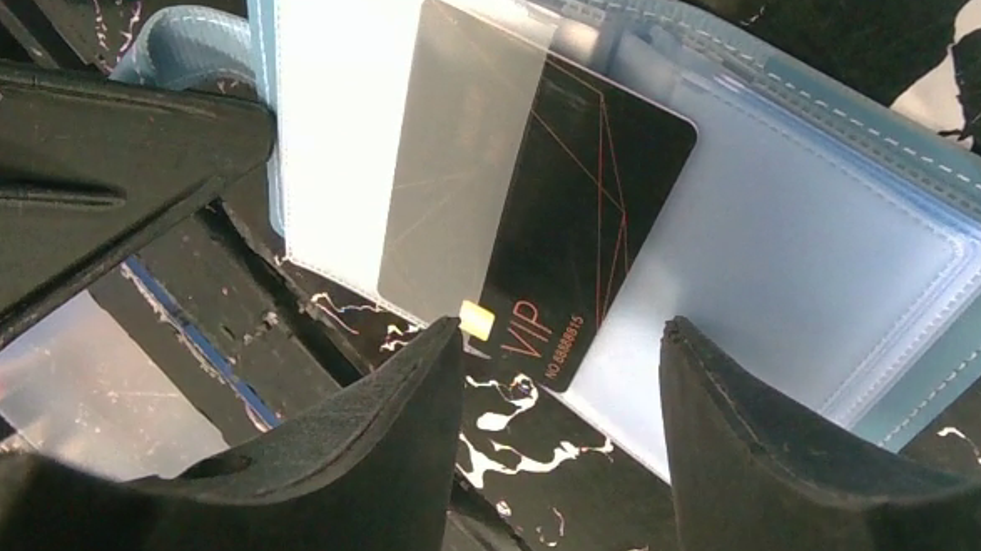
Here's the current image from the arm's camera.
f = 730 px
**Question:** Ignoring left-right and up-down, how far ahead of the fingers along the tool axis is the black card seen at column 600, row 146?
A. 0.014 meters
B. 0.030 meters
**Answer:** A. 0.014 meters

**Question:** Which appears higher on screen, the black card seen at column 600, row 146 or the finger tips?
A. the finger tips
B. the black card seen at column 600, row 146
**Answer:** B. the black card seen at column 600, row 146

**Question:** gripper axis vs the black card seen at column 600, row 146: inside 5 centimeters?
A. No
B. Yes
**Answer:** B. Yes

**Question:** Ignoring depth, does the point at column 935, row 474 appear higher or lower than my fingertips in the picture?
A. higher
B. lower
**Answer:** B. lower

